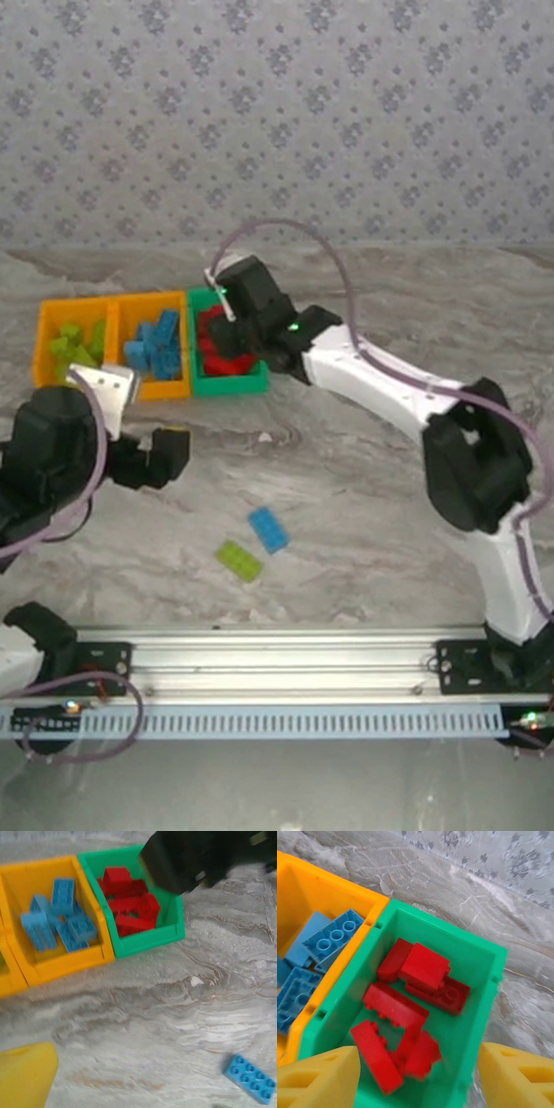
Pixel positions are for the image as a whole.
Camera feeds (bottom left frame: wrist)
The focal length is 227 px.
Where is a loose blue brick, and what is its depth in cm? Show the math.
Pixel: (248, 1080)
Edges: (242, 1088), (257, 1068)
Span in pixels = √((257 − 242)² + (1088 − 1068)²) = 25 px
Real span ≈ 3.3 cm
Depth = focal length × real span ÷ span in pixels = 227 × 3.3 ÷ 25 = 30.0 cm
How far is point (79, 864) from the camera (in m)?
0.353
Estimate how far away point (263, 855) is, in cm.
17.1
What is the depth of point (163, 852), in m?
0.204
